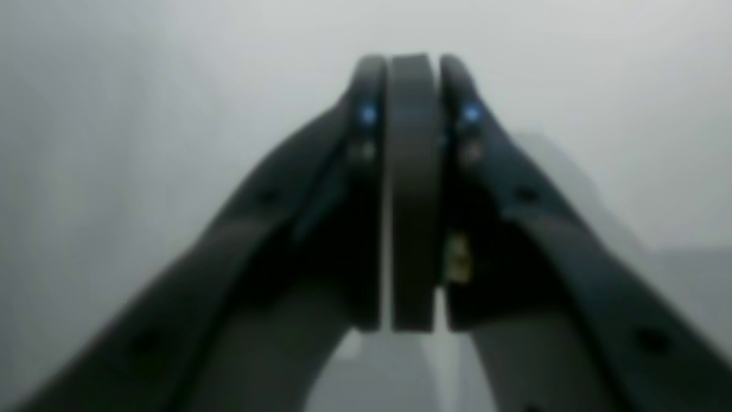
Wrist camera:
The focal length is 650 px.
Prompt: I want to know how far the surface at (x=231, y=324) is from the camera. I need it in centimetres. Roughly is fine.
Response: About 7 cm.

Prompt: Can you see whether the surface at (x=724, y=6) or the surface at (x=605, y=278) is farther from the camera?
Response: The surface at (x=724, y=6) is farther.

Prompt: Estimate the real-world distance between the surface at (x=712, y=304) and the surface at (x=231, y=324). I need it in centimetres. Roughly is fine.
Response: Roughly 13 cm.

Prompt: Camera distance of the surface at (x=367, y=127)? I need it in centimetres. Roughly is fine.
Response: Depth: 10 cm.

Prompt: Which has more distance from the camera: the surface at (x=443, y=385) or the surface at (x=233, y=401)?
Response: That's the surface at (x=443, y=385).

